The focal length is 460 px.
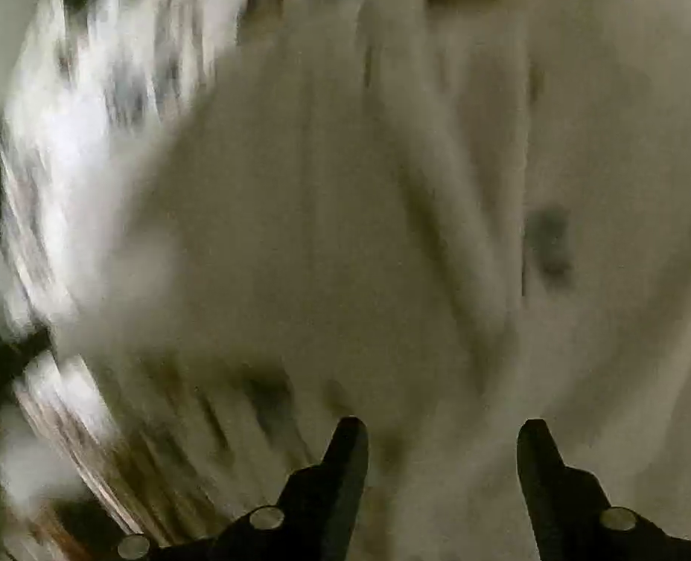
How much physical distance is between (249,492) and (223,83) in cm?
24.0

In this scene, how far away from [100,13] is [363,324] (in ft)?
1.617

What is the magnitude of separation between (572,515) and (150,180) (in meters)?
0.309

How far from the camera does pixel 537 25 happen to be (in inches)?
5.61

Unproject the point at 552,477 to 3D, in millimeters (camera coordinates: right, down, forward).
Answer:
(42, 42, 83)

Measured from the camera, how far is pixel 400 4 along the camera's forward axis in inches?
6.99

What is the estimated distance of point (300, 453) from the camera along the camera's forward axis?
22.2 centimetres

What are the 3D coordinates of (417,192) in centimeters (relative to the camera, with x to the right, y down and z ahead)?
(2.7, -3.4, 17.5)

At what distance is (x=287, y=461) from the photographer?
0.228 m

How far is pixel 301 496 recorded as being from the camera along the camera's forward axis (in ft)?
0.288

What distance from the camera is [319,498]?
8.6 centimetres

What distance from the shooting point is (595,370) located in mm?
134

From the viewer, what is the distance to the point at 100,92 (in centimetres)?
35.9

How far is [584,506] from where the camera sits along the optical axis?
7.2 centimetres

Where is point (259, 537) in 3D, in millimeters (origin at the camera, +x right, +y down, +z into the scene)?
(-18, 45, 73)
